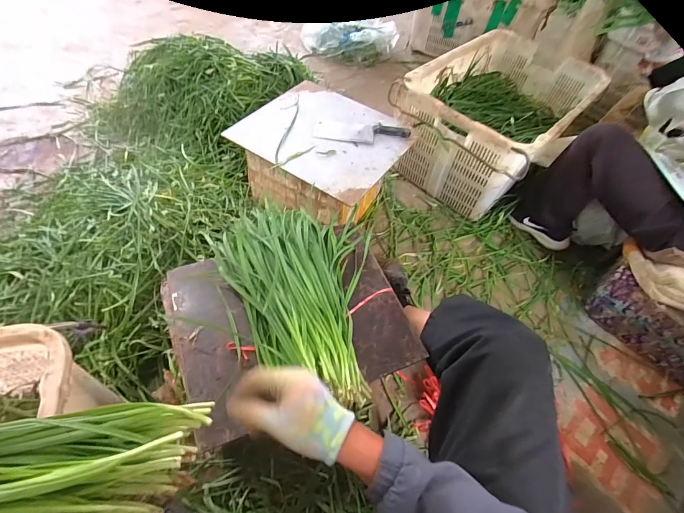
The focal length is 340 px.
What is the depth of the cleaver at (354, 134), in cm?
102.2
